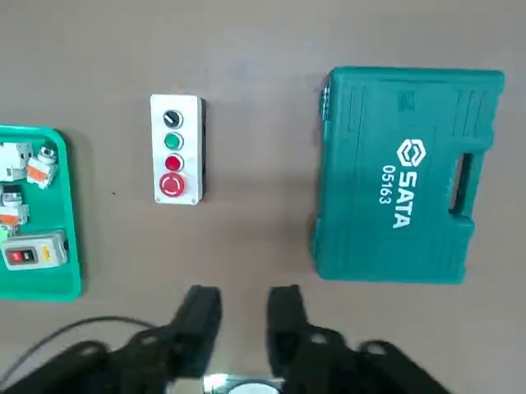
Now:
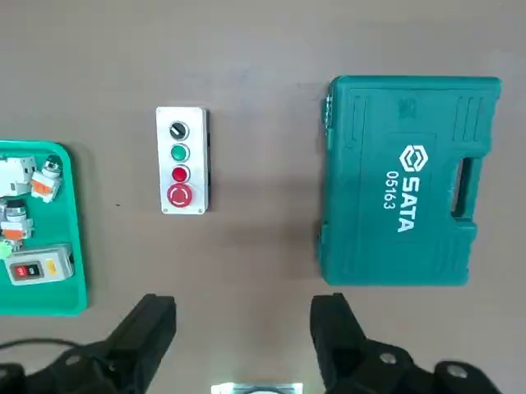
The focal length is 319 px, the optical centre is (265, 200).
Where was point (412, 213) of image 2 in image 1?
[408, 208]
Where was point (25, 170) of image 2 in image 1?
[22, 155]
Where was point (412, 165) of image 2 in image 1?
[409, 159]
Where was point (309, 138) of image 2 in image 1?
[306, 130]
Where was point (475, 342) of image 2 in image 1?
[470, 342]
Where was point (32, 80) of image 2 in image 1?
[29, 65]
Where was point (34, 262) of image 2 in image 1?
[29, 247]
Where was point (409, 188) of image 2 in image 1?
[406, 183]
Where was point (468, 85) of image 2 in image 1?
[469, 78]
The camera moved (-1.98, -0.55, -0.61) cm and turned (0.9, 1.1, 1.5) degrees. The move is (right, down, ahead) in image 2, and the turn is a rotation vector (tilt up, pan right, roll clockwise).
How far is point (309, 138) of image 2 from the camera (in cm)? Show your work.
In image 1: (306, 130)
Lens distortion: small
Corrected for the turn = (306, 130) rotated by (-0.9, -1.1, -1.5) degrees = (298, 134)
Disparity in x = 298 − 309 = -11 px
Pixels from centre = 298 − 265 = 33 px
Depth = (focal length × move right − pixels from centre × move ahead) / disparity = (319 × (-1.98) − 33 × (-0.61)) / (-11) = (-631.62 − (-20.13)) / (-11) = -611.49 / (-11) = 55.6 cm
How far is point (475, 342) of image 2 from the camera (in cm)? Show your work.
In image 1: (470, 342)
Lens distortion: small
Corrected for the turn = (470, 342) rotated by (-0.9, -1.1, -1.5) degrees = (467, 341)
Disparity in x = 467 − 475 = -8 px, too small to triangulate
Depth ≈ 65.8 cm
